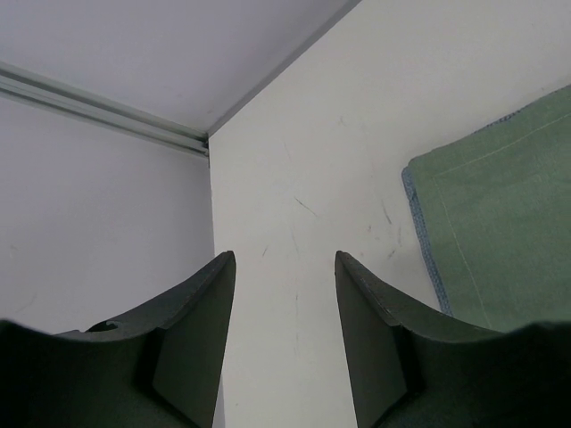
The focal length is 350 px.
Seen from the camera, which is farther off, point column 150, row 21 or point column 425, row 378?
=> point column 150, row 21
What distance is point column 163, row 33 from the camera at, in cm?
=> about 39.9 centimetres
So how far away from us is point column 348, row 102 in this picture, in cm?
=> about 34.0 centimetres
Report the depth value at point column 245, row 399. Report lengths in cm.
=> about 38.7 centimetres
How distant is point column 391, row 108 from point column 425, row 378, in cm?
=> about 28.4 centimetres
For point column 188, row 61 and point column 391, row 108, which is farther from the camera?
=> point column 188, row 61
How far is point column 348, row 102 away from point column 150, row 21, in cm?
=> about 23.9 centimetres
